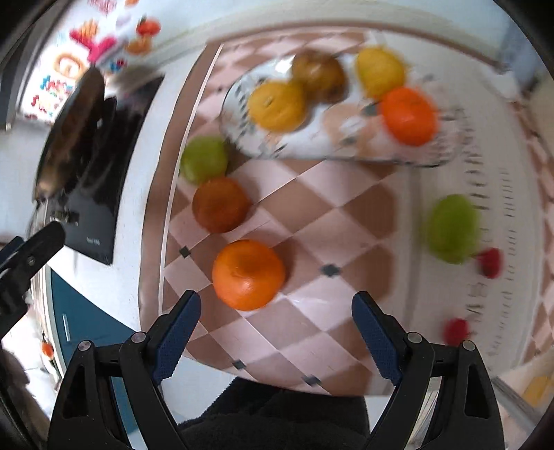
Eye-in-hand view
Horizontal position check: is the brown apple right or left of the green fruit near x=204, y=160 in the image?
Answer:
right
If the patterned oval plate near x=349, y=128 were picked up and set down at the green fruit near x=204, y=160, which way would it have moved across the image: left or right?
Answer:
left
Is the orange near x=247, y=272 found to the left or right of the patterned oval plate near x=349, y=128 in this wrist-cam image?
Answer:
left
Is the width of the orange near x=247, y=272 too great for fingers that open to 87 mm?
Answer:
no
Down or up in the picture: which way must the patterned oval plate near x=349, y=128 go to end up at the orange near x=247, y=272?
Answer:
down
